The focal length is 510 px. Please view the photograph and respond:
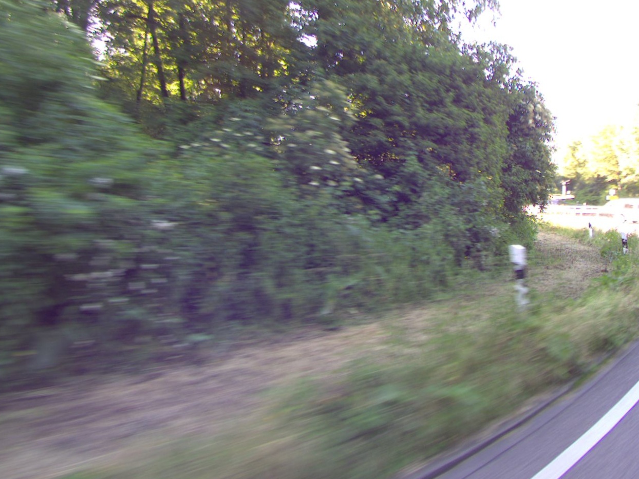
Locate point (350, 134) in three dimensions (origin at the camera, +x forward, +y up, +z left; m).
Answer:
(12.12, 2.42, -0.75)

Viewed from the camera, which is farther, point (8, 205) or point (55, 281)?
point (55, 281)

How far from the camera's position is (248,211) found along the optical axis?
769cm

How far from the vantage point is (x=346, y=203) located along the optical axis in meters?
11.1

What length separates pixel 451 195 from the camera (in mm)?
11838

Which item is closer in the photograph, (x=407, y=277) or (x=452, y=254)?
(x=407, y=277)

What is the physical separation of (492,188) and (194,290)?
11.1 meters

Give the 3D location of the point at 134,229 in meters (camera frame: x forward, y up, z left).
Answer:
(6.00, 0.11, 2.11)

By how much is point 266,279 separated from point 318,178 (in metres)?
4.31

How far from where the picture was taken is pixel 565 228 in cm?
2836

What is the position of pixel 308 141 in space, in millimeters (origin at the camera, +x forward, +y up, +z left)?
(9845, 1823, 190)

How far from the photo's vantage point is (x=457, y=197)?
11529mm

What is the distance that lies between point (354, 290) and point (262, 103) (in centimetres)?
650

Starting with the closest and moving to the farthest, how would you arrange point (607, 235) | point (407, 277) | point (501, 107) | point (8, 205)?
point (8, 205)
point (407, 277)
point (501, 107)
point (607, 235)

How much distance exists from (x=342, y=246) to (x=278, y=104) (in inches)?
248

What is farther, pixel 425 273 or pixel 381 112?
pixel 381 112

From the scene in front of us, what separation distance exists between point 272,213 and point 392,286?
7.87 feet

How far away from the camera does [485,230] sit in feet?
41.0

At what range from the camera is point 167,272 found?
20.6 ft

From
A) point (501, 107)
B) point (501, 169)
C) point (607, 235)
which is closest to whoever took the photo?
point (501, 107)

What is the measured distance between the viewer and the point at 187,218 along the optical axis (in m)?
7.88

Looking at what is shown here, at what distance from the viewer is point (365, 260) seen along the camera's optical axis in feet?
28.2

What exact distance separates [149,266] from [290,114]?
587 cm
